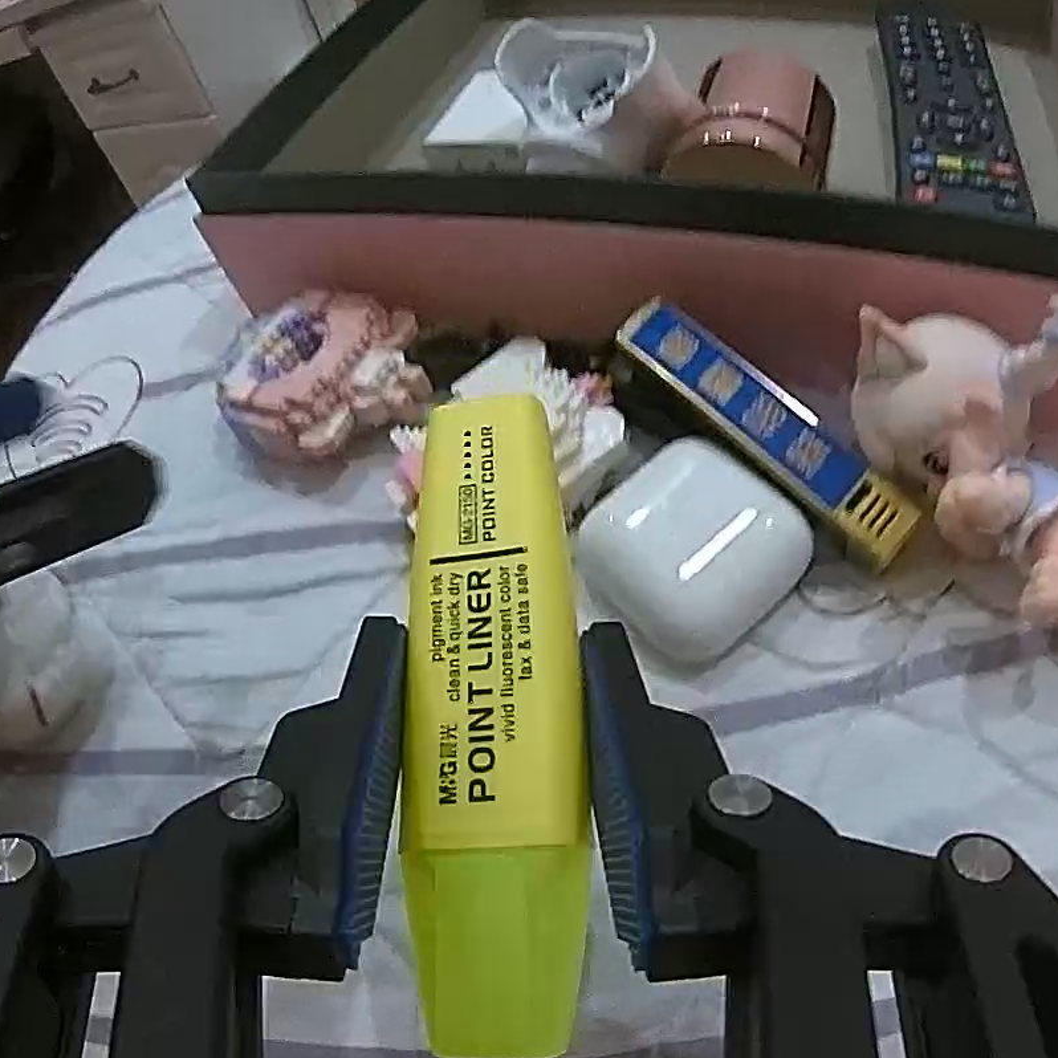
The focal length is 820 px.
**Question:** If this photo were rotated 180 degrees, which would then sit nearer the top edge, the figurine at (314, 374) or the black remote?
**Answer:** The figurine

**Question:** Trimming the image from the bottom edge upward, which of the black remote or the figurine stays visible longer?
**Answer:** The black remote

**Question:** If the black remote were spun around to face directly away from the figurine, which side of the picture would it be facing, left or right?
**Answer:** Right

